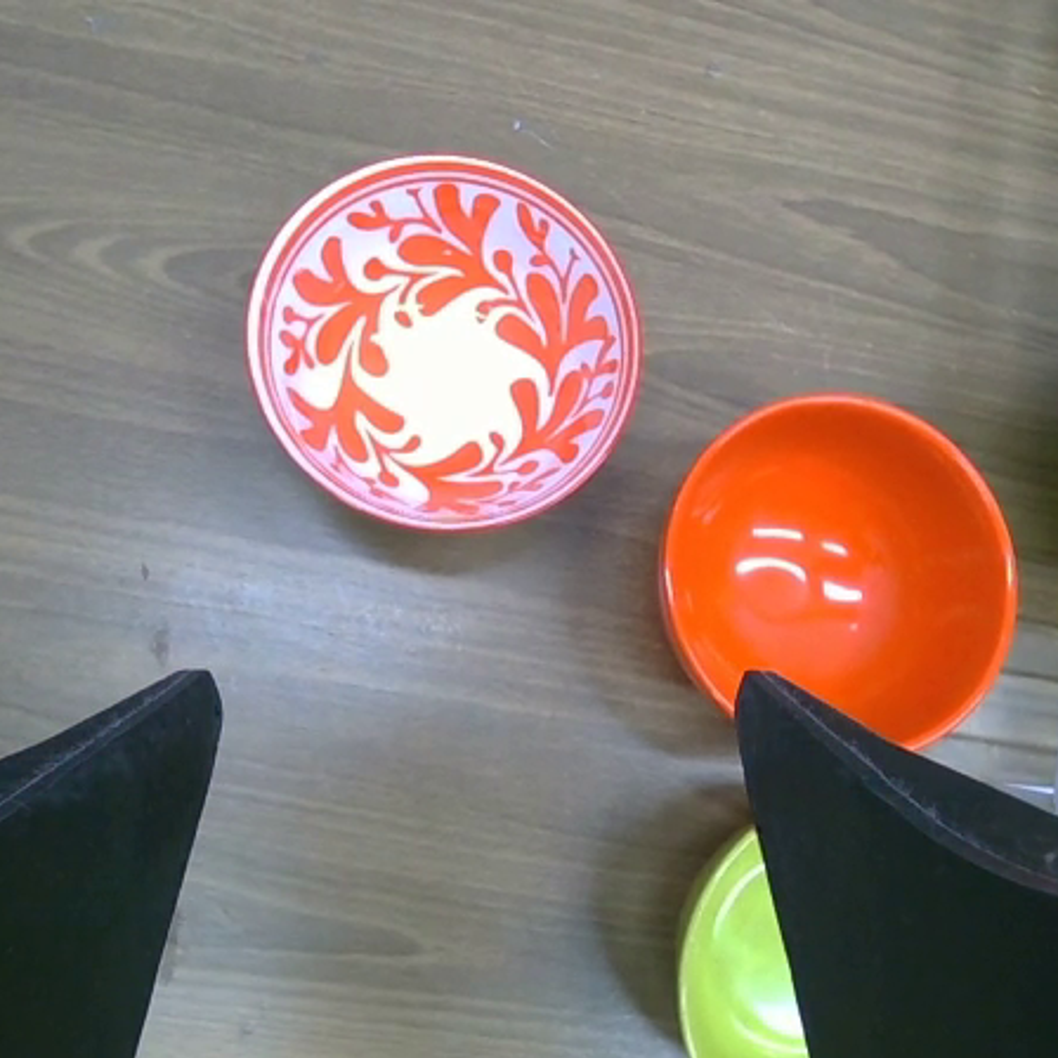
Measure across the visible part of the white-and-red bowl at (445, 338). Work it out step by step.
Actual span ≈ 11.5 cm
Opposite edges: (246, 343), (641, 343)
Span in the image = 641 − 246 = 395 px
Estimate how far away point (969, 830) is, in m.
0.083
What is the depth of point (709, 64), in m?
0.357
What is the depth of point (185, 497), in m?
0.309
